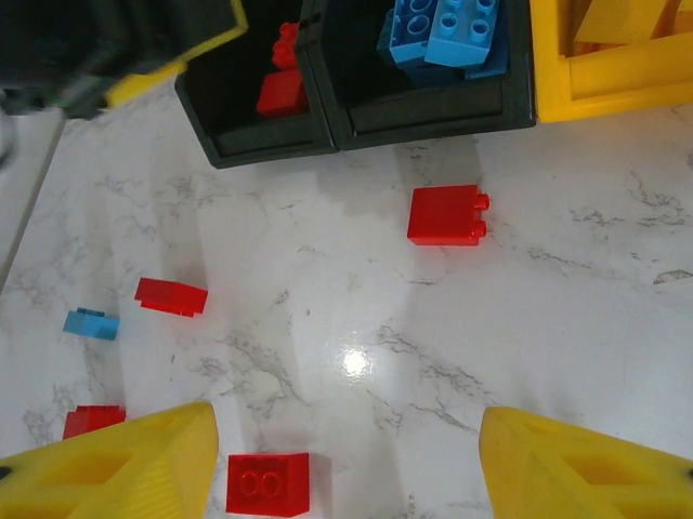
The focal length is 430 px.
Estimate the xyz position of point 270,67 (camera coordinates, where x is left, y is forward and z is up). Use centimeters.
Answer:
(6.8, 37.7, 17.4)

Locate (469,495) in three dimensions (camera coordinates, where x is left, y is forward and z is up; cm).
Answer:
(-6.1, 20.9, -11.5)

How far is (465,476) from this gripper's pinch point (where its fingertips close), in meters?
0.151

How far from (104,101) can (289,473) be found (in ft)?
0.708

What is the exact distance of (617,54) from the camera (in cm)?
18.7

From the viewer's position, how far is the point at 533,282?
0.222m

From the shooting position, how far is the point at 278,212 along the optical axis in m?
0.331

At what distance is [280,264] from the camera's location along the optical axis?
315 millimetres

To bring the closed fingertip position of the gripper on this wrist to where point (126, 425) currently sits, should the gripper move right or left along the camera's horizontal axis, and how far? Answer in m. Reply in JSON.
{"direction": "left", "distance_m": 0.042}

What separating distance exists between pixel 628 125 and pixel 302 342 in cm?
22.6

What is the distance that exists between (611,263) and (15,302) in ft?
2.031

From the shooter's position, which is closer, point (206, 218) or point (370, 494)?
point (370, 494)

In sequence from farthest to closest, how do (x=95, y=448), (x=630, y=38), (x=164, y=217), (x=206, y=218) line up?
(x=164, y=217) > (x=206, y=218) > (x=630, y=38) > (x=95, y=448)

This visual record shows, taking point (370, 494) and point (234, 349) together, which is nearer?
point (370, 494)

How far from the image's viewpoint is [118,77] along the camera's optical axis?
0.174m

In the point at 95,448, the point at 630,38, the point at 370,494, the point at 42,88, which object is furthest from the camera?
the point at 370,494

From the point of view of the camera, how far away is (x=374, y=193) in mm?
290

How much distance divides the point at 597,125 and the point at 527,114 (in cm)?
4.6

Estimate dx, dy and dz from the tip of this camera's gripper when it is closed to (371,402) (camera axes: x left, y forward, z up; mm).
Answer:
(-14, 156, -46)

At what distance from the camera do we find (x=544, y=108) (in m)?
0.208

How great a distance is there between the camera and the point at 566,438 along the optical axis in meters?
0.074

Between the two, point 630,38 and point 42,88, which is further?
point 630,38

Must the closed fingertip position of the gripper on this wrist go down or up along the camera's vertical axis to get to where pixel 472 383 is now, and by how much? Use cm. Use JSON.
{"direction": "down", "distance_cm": 2.7}

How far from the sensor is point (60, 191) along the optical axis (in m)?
0.540

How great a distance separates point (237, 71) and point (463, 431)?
1.032 ft

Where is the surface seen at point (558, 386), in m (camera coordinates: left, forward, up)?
(-0.102, 0.203, -0.059)
